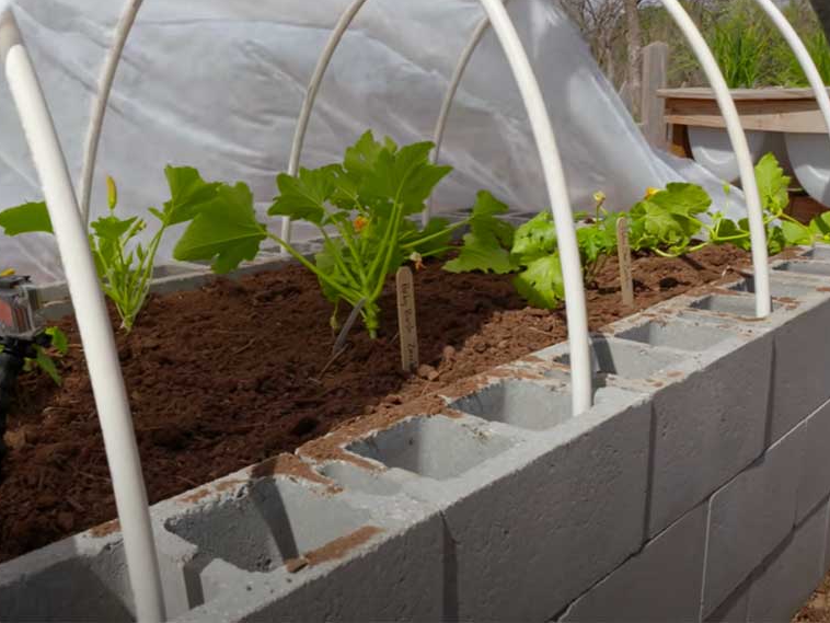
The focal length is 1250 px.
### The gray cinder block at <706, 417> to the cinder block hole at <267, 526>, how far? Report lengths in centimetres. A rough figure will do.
~51 cm

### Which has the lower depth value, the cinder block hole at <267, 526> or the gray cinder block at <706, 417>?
the cinder block hole

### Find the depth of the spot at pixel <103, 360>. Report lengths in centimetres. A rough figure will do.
~82 cm

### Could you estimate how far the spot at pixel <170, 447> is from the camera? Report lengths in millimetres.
~1170 mm

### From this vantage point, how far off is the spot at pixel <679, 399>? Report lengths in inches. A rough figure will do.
~48 in

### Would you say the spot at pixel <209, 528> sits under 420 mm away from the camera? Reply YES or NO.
NO

